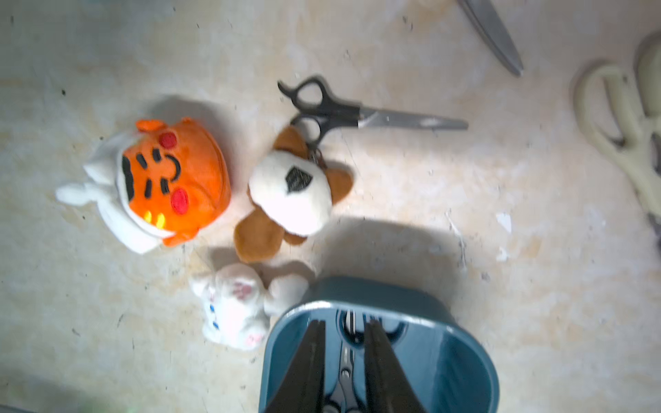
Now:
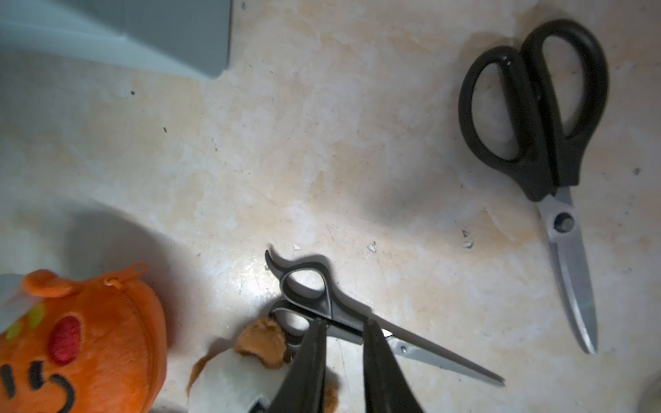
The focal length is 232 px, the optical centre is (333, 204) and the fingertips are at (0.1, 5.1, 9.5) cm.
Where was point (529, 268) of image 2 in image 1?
[455, 28]
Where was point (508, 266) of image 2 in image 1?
[441, 32]
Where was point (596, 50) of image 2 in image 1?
out of view
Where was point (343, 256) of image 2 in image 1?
[329, 69]
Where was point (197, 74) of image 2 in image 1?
out of view
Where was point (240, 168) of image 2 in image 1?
[249, 33]
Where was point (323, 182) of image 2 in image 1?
[303, 20]
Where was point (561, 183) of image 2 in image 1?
out of view
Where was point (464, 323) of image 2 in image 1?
[425, 88]
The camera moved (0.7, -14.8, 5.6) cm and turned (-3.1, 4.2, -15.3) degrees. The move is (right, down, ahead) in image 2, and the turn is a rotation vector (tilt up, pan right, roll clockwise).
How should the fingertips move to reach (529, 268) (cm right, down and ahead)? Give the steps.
Same point in image 1: (455, 28)
Lens distortion: small, but non-square pixels can throw off triangulation
Depth by eye ~ 13.3 cm
Right of the camera ~ 11.2 cm
Down from the camera ~ 3.5 cm
Offset = (right, down, depth) - fingertips = (11.2, 3.5, 13.3) - (0.1, 5.1, 9.5) = (11.1, -1.6, 3.8) cm
Between the fingers? no
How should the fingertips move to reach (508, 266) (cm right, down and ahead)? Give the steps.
Same point in image 1: (441, 32)
Lens distortion: small, but non-square pixels can throw off triangulation
Depth by eye ~ 13.4 cm
Right of the camera ~ 10.1 cm
Down from the camera ~ 3.4 cm
Offset = (right, down, depth) - fingertips = (10.1, 3.4, 13.4) - (0.1, 5.1, 9.5) = (10.0, -1.7, 3.9) cm
Between the fingers? no
